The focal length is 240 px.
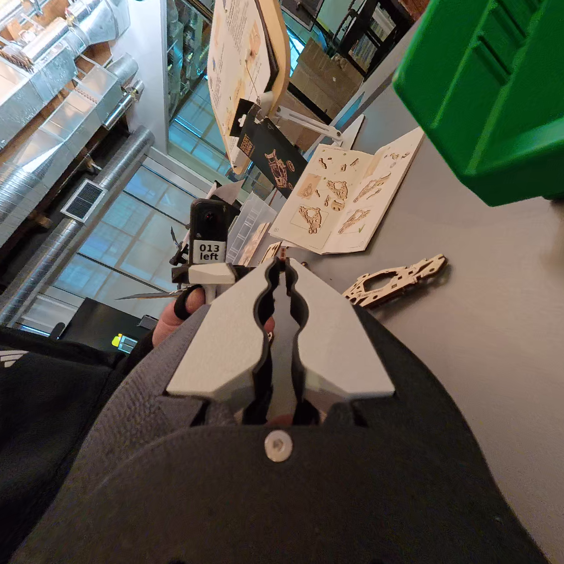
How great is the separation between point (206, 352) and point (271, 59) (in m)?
0.448

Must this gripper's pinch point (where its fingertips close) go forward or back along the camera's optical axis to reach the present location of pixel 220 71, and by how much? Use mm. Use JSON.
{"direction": "forward", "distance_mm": 355}

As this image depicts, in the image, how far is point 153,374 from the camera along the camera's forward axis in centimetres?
6.8

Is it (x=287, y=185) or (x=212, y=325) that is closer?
(x=212, y=325)

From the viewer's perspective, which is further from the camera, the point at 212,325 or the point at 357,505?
the point at 212,325

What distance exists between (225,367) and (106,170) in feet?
17.537

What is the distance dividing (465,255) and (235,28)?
53.4 centimetres

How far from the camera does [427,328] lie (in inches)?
5.77

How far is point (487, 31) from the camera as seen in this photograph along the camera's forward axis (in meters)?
0.110

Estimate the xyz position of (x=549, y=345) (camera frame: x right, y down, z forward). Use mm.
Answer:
(110, 26, 98)

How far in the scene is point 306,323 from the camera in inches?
3.37

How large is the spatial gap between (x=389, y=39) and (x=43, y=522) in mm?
2440

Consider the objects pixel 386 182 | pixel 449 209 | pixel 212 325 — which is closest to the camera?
pixel 212 325

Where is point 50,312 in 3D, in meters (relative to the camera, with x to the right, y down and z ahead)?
(-3.876, 0.515, 3.970)

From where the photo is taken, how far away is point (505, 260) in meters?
0.127

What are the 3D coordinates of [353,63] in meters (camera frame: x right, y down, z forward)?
(0.557, -1.702, 1.842)

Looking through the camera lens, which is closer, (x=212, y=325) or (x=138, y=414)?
(x=138, y=414)

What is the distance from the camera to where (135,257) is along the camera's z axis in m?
4.892

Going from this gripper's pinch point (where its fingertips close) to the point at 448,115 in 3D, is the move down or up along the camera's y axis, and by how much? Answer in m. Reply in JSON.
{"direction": "up", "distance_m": 0.060}

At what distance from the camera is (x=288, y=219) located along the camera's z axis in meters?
0.347

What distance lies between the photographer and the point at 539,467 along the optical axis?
0.279 feet

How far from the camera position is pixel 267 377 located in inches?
10.51

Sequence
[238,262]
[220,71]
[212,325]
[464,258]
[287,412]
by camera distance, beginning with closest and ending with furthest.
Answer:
[212,325], [464,258], [287,412], [220,71], [238,262]

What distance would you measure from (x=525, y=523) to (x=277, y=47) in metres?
0.502

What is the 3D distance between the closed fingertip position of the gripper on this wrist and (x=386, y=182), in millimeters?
190

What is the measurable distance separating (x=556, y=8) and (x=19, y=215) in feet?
13.437

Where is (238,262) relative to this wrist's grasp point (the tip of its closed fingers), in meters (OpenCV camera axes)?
(-0.135, -0.046, 0.581)
